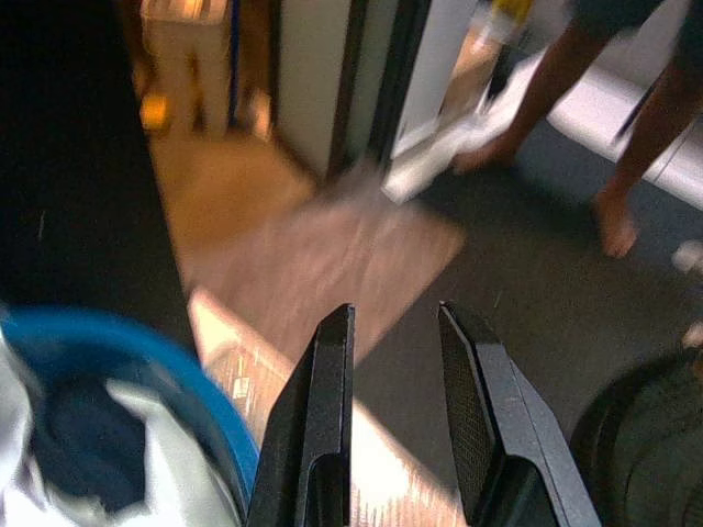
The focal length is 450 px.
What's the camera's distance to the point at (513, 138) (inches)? approx. 49.2 in
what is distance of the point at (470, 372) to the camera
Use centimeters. approx. 8.3 cm
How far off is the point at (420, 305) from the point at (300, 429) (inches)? approx. 34.7 in
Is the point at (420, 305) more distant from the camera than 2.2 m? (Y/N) N
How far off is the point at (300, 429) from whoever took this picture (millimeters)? approx. 71 mm
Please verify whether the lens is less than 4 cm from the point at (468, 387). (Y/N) N
